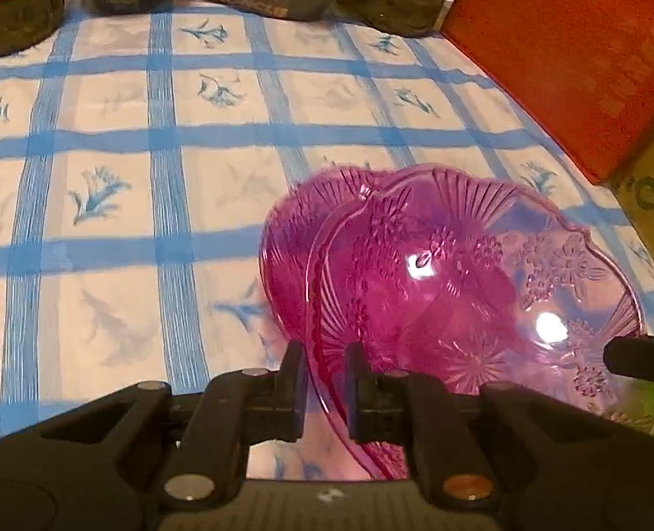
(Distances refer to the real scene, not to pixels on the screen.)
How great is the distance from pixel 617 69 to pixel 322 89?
13.79 inches

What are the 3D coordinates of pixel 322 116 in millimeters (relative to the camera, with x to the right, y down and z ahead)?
(-4, -148, 459)

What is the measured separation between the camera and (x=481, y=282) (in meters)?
0.236

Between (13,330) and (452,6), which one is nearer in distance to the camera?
(13,330)

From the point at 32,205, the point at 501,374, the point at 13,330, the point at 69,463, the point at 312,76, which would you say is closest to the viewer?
the point at 69,463

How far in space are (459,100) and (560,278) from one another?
37.9 cm

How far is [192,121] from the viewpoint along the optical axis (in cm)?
41.1

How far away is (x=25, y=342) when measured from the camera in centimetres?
26.8

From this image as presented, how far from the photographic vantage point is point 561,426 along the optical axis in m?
0.080

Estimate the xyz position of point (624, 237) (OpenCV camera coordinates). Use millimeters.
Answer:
(355, -29, 486)

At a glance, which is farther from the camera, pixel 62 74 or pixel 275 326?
pixel 62 74

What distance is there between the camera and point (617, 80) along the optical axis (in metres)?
0.453

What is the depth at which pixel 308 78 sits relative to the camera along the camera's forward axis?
0.490 metres

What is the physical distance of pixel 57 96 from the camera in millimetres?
388

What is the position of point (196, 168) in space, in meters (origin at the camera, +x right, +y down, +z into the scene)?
(-0.110, -0.081, 0.383)

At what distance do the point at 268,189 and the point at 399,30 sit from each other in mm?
368

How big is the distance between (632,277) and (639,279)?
12 mm

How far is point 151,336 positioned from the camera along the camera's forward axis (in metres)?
0.298

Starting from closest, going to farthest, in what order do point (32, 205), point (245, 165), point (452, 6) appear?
point (32, 205), point (245, 165), point (452, 6)

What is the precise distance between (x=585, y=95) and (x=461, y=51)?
0.207 metres

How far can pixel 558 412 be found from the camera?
0.273 ft

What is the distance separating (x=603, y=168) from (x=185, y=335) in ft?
1.709

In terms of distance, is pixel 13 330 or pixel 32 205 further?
pixel 32 205
